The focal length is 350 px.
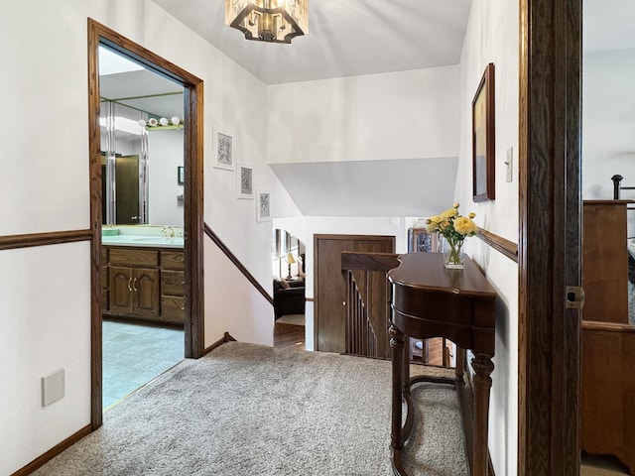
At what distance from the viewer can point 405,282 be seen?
4.55 feet

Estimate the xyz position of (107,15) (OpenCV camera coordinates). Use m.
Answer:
(-1.16, -1.23, 1.96)

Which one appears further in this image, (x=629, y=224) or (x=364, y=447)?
(x=629, y=224)

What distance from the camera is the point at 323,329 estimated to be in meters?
5.80

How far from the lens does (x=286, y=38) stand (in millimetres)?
1843

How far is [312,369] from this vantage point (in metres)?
2.56

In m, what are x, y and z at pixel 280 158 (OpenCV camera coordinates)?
(-0.40, -0.85, 3.80)

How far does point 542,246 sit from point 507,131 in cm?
54

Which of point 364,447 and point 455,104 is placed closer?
point 364,447

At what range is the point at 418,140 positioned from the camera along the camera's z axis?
3.38 m

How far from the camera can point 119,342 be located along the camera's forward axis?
3.32 m

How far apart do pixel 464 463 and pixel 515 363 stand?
708 mm

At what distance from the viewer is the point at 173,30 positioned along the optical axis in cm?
244

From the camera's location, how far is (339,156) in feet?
11.8

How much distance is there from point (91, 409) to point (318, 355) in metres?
1.52

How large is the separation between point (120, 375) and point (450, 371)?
95.1 inches

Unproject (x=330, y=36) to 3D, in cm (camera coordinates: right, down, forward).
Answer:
(10, -152, 267)

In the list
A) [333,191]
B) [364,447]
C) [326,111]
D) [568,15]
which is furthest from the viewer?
[333,191]

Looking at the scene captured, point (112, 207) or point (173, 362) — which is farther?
point (112, 207)

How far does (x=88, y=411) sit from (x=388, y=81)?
11.2ft

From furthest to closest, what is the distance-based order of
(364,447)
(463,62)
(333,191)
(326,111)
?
1. (333,191)
2. (326,111)
3. (463,62)
4. (364,447)

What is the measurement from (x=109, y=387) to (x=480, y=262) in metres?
2.57

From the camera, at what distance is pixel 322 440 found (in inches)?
69.4
